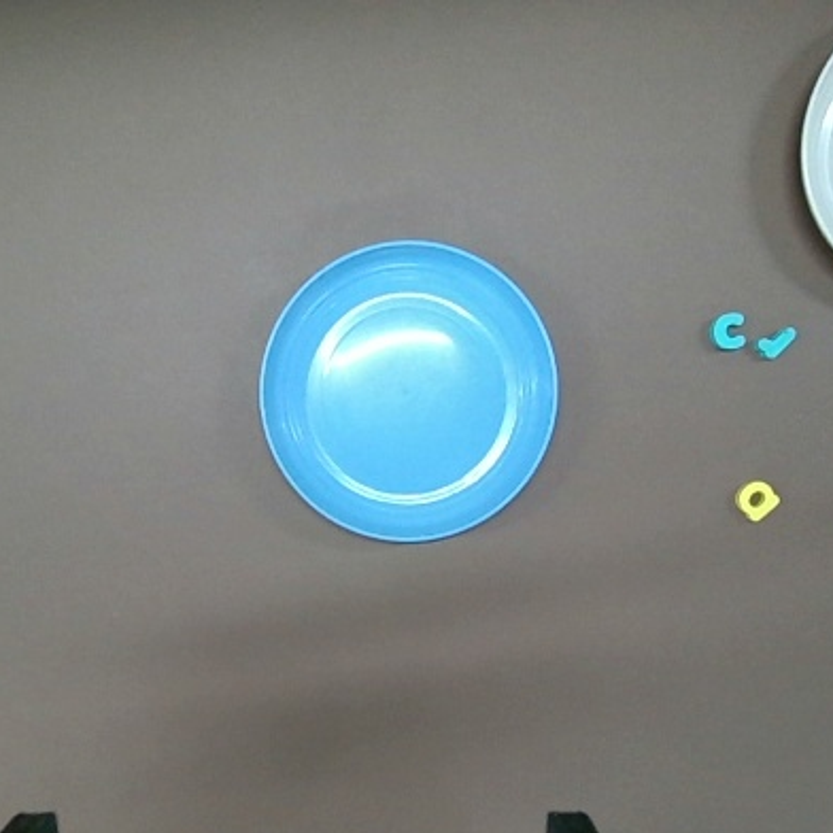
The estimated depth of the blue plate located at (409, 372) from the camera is 56.3 centimeters.
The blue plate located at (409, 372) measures 19.7 centimeters across.
